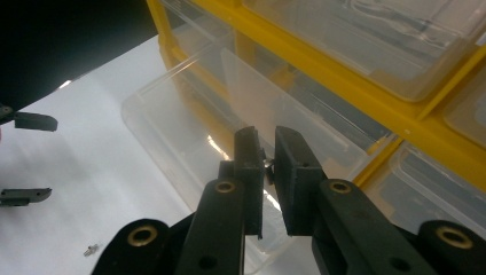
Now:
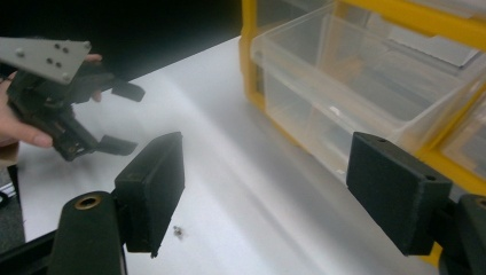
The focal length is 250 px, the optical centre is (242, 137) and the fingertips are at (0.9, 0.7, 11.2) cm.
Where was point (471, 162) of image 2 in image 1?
[389, 205]
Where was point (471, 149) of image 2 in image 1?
[387, 193]
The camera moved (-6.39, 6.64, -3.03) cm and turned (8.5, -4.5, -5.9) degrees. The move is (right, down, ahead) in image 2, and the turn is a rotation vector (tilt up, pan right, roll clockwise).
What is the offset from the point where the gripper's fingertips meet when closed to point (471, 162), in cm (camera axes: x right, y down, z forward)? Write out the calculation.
Same point in image 1: (389, 205)
Lens distortion: small
Corrected for the turn = (389, 205) rotated by (-8.5, 4.5, 5.9) degrees = (416, 270)
Shift in y = 270 - 162 = 108 px
Pixels from centre = 270 - 137 = 133 px
Depth = (focal length · move down - pixels from centre · move ahead) / shift = (250 · 6.64 - 133 · (-3.03)) / 108 = (1660 - (-402.99)) / 108 = 2062.99 / 108 = 19.1 cm
Right of the camera ≈ 17.7 cm
Down from the camera ≈ 1.9 cm
Offset = (right, down, depth) - fingertips = (17.7, 1.9, 19.1) - (0.9, 0.7, 11.2) = (16.8, 1.2, 7.9) cm
Between the fingers? no
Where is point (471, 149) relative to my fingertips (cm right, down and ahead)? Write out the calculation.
Same point in image 1: (387, 193)
Lens distortion: small
Corrected for the turn = (387, 193) rotated by (-8.5, 4.5, 5.9) degrees = (414, 255)
Shift in y = 255 - 149 = 106 px
Pixels from centre = 255 - 137 = 118 px
Depth = (focal length · move down - pixels from centre · move ahead) / shift = (250 · 6.64 - 118 · (-3.03)) / 106 = (1660 - (-357.54)) / 106 = 2017.54 / 106 = 19.0 cm
Right of the camera ≈ 17.6 cm
Down from the camera ≈ 1.0 cm
Offset = (right, down, depth) - fingertips = (17.6, 1.0, 19.0) - (0.9, 0.7, 11.2) = (16.7, 0.3, 7.8) cm
Between the fingers? no
